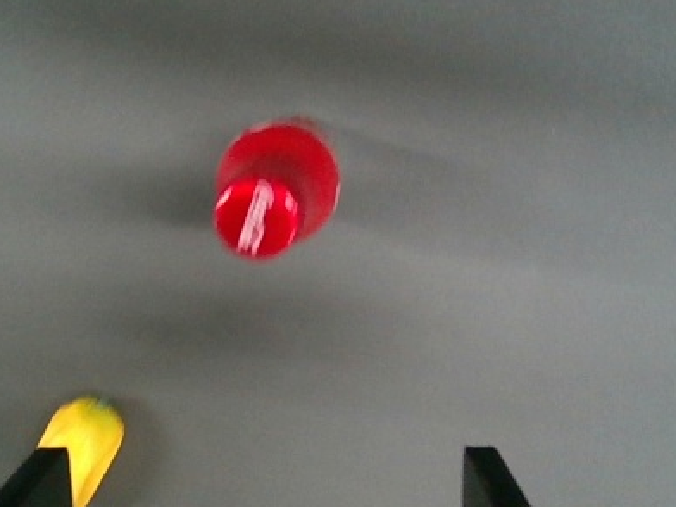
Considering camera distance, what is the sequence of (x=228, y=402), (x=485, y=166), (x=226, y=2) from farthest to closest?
(x=228, y=402), (x=485, y=166), (x=226, y=2)

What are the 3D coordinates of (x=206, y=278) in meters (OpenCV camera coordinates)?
(-0.079, 0.015, 0.393)

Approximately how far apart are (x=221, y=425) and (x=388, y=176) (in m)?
0.185

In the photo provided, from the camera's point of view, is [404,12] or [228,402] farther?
[228,402]

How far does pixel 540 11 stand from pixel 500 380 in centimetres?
21.4

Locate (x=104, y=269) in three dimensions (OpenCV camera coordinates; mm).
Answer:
(-140, 10, 391)

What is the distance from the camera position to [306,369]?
16.01 inches

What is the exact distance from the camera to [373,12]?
36.1cm

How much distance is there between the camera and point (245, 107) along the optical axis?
0.371 metres

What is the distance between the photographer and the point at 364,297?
39.7 centimetres

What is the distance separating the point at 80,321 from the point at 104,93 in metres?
0.138

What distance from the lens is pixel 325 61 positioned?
14.43 inches

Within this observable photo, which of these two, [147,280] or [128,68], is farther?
[147,280]

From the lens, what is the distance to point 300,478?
0.423m

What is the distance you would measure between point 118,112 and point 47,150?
0.048 metres

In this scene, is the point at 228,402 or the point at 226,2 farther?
the point at 228,402

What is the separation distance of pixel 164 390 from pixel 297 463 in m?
0.095

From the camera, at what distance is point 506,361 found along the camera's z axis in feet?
1.337

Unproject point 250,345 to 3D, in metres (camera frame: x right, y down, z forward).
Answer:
(-0.053, 0.056, 0.403)

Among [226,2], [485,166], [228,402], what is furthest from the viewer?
[228,402]

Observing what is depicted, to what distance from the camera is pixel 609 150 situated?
14.98 inches

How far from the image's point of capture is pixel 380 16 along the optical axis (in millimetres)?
362

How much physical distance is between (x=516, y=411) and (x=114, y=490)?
259 millimetres
